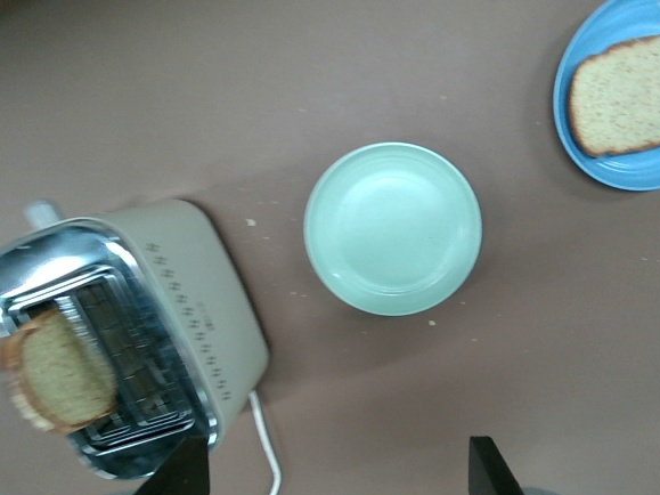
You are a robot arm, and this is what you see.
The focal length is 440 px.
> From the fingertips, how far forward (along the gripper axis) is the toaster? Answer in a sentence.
The axial distance from the jaws to the toaster is 21.2 cm.
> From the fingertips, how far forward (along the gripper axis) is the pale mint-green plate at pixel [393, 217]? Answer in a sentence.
The axial distance from the jaws to the pale mint-green plate is 35.9 cm.
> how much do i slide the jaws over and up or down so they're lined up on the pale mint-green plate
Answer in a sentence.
The gripper is lined up with the pale mint-green plate once it moves 3.9 cm right and 10.3 cm up.
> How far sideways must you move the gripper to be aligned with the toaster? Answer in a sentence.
I need to move sideways to line up with the toaster, and the move is 18.1 cm left.
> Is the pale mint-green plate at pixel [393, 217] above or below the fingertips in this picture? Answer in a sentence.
The pale mint-green plate at pixel [393, 217] appears above the fingertips in the picture.
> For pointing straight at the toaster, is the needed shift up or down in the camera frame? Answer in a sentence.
In the camera picture, the jaws need to travel toward the toaster by going up.
